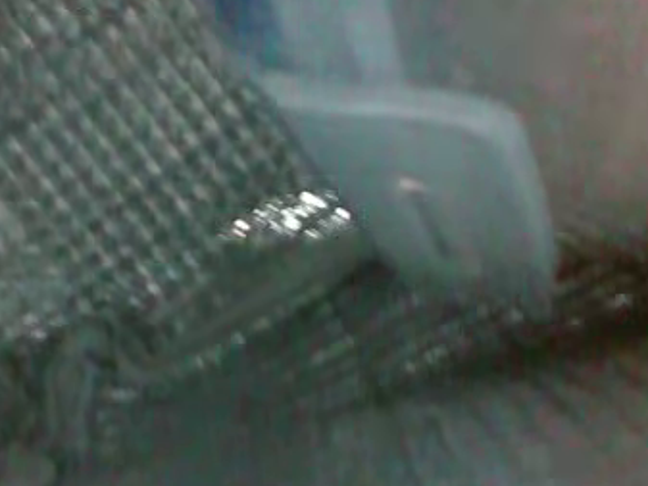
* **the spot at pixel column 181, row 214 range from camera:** 10 inches
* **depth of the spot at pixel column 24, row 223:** 10 inches
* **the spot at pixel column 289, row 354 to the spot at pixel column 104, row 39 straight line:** 3 inches
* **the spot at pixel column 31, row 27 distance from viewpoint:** 10 inches
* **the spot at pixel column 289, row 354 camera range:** 10 inches
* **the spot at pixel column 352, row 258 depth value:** 10 inches
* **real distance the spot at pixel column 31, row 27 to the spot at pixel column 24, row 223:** 2 inches
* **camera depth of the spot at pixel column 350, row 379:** 9 inches
